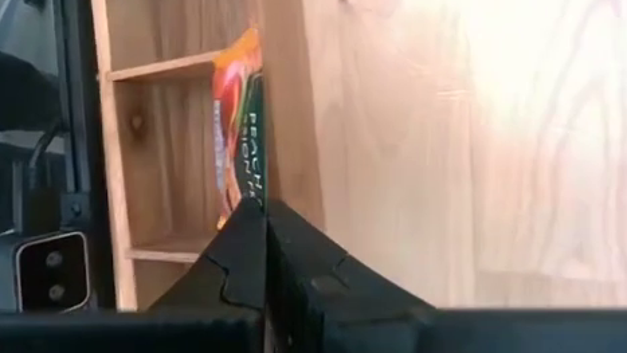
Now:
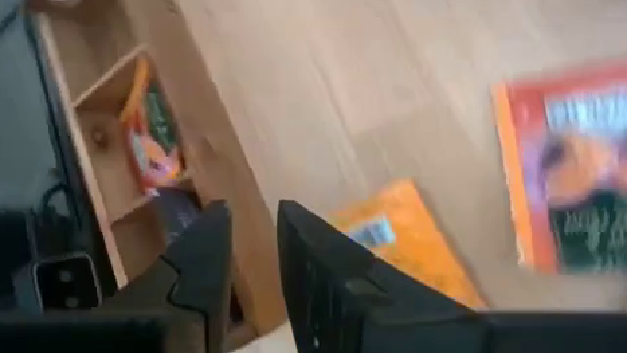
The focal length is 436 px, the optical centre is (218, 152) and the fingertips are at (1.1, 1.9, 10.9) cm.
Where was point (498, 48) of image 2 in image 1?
out of view
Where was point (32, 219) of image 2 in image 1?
[22, 175]
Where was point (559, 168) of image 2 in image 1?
out of view
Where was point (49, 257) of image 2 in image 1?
[37, 235]
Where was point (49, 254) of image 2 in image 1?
[37, 231]
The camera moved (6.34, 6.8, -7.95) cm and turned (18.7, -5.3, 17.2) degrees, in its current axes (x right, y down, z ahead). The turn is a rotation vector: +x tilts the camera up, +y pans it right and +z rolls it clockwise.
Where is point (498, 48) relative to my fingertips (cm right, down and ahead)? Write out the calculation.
Match in image 1: out of view, so can't triangulate
Depth ≈ 18.6 cm
Right of the camera ≈ 12.1 cm
Down from the camera ≈ -4.5 cm
Offset = (right, down, depth) - fingertips = (12.1, -4.5, 18.6) - (1.1, 1.9, 10.9) = (11.0, -6.4, 7.7) cm
Between the fingers? no
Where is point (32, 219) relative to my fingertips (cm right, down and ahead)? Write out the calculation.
Match in image 1: (22, 175)
Lens distortion: small
Corrected for the turn = (22, 175) rotated by (-18.7, 5.3, -17.2) degrees = (91, 376)
Parallax in y = 376 - 219 = 157 px
Pixels from centre = 376 - 152 = 224 px
Depth = (focal length * move down - pixels from centre * move ahead) / parallax = (436 * 6.8 - 224 * (-7.95)) / 157 = (2964.8 - (-1780.8)) / 157 = 4745.6 / 157 = 30.2 cm
Right of the camera = (x - centre x) * depth / focal length = (32 - 218) * 30.2 / 436 = -12.9 cm
Down from the camera = (y - centre y) * depth / focal length = (219 - 152) * 30.2 / 436 = 4.6 cm
Offset = (right, down, depth) - fingertips = (-12.9, 4.6, 30.2) - (1.1, 1.9, 10.9) = (-14.0, 2.7, 19.3) cm
Between the fingers? no
